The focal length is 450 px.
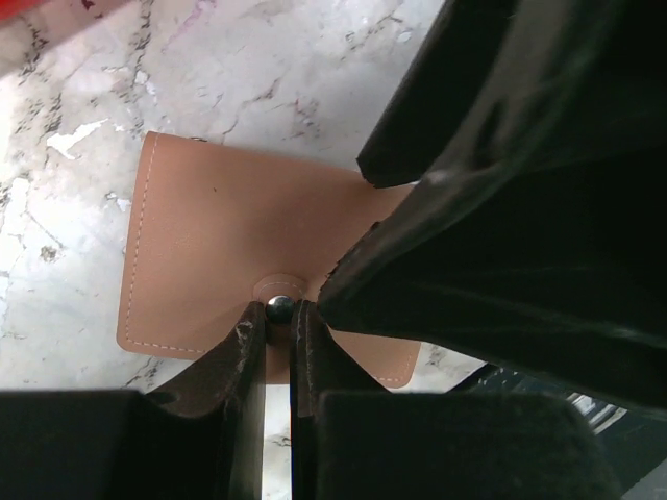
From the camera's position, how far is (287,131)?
0.564 feet

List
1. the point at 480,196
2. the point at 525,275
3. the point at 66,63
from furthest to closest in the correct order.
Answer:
1. the point at 66,63
2. the point at 525,275
3. the point at 480,196

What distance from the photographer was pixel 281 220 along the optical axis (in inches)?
5.98

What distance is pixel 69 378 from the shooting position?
6.30 inches

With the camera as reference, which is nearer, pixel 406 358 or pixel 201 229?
pixel 201 229

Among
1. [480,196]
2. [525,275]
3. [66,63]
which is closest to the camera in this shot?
[480,196]

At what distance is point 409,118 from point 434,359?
12.2cm

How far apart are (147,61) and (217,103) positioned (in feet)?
0.088

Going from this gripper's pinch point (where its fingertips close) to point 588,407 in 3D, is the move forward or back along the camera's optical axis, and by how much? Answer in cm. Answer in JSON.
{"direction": "forward", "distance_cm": 9.7}

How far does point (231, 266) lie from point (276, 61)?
78 millimetres

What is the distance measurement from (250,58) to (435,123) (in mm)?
74

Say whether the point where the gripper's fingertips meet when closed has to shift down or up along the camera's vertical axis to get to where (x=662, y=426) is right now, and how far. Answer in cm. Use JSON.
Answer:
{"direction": "down", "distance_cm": 8.1}

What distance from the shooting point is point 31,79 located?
0.463 ft

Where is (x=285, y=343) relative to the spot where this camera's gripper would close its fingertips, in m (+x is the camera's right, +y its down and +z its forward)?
(0.000, 0.011, 0.002)

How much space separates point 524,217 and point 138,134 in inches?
5.18

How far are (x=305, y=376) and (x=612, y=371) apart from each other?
5.8 centimetres

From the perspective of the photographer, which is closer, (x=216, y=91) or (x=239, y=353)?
(x=239, y=353)

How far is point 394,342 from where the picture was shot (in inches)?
6.56

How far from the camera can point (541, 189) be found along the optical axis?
72 millimetres

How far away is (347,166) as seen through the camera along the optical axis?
7.19 inches

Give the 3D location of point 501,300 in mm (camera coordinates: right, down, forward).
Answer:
(32, 10, 88)

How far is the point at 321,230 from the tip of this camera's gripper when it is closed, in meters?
0.031

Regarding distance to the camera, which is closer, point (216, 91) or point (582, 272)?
point (582, 272)

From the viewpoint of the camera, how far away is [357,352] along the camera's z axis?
0.542ft

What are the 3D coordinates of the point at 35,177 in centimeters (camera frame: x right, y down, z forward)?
(-10.1, -2.5, 14.6)

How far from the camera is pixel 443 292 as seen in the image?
0.320ft

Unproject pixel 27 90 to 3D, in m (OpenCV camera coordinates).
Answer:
(-0.100, -0.052, 0.141)
